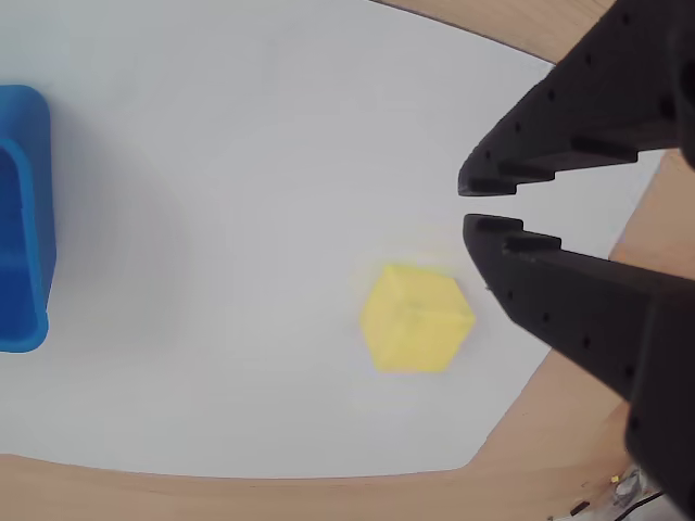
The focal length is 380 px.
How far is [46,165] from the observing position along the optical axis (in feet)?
0.705

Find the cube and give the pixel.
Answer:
[417,317]

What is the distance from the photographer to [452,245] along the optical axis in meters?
0.314

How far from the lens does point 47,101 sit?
7.97 inches

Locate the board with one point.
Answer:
(216, 131)

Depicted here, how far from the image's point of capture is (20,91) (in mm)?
193

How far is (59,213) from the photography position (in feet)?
0.771

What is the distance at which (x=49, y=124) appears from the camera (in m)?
0.209

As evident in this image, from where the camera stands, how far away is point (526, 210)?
306 millimetres

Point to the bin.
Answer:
[23, 216]

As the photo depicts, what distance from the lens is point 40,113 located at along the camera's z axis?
0.201 meters
